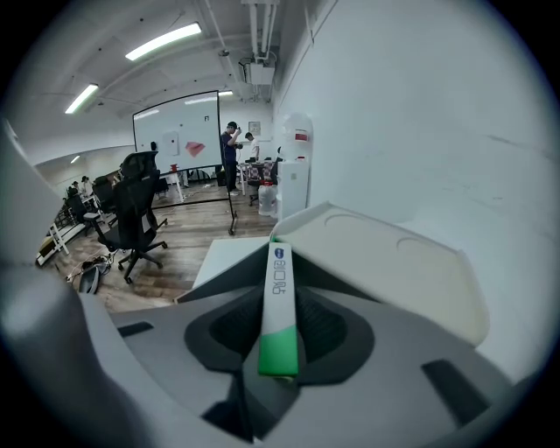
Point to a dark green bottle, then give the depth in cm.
Dark green bottle not found
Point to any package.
278,306
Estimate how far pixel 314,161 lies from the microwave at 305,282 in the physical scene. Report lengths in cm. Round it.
No microwave in this image
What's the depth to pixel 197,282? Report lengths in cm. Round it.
16
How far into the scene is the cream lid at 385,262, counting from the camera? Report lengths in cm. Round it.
10
